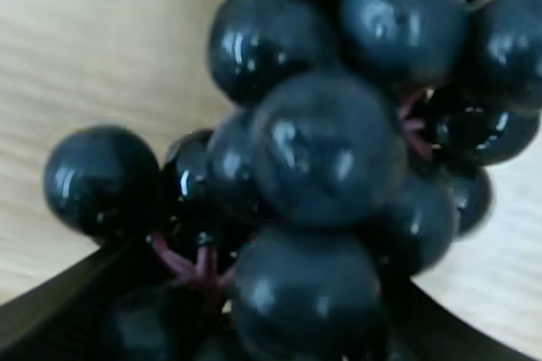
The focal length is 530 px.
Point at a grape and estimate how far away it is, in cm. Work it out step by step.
Position in the image: (328, 100)
Edges: (305, 72), (349, 226)
Size in the image = √((349 − 305)² + (226 − 72)²) = 160 px
Physical size ≈ 2.7 cm
Depth = focal length × physical size ÷ size in the image = 530 × 2.7 ÷ 160 = 8.9 cm
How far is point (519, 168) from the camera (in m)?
0.143
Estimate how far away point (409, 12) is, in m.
0.091
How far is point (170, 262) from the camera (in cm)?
11.8
